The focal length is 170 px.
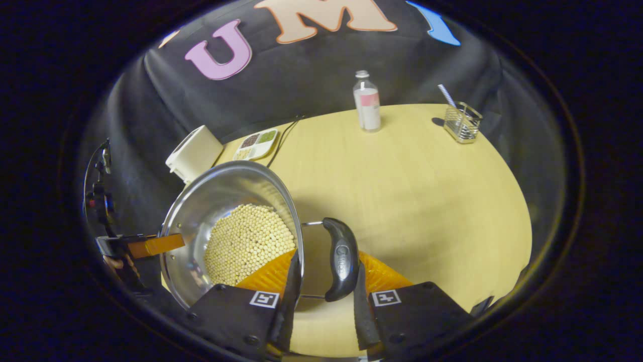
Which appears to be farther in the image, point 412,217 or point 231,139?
point 231,139

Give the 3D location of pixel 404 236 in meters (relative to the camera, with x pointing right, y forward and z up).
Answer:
(0.132, 0.226, -0.093)

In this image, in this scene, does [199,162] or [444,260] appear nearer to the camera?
[444,260]

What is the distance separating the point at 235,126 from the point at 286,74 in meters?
0.341

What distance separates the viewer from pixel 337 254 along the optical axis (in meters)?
0.103

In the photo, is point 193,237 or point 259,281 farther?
point 193,237

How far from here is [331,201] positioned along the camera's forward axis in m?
0.315

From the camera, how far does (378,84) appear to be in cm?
43.7

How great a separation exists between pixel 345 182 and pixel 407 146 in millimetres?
191

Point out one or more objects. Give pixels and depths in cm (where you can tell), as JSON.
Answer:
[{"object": "bottle", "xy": [367, 102], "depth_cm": 33.9}, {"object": "table", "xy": [402, 191], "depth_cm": 27.9}, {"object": "wire basket", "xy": [462, 123]}]

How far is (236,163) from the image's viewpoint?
0.616 feet

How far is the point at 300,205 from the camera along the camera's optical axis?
32.6 centimetres

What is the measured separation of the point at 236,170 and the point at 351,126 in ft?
1.251

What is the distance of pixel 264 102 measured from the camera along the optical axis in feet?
1.675

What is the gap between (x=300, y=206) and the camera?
32.3 cm

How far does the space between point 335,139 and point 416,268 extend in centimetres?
39.7

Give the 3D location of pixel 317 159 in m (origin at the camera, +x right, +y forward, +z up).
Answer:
(-0.013, 0.401, 0.075)

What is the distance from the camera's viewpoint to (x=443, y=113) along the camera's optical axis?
15.74 inches
